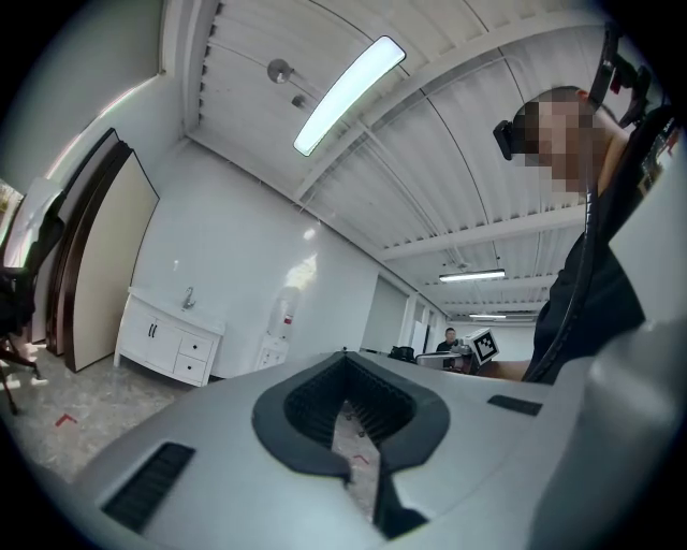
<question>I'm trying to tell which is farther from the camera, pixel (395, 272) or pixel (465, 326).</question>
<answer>Pixel (465, 326).</answer>
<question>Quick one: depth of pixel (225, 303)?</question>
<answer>5.6 ft.</answer>
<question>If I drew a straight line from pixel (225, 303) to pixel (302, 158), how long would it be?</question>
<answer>6.6 ft.</answer>
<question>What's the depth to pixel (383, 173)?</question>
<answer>5.3 ft.</answer>
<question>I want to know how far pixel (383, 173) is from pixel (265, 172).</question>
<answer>5.3 ft.</answer>
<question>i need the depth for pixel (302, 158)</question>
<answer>5.6 ft.</answer>
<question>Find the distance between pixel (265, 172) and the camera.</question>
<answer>6.3 ft.</answer>
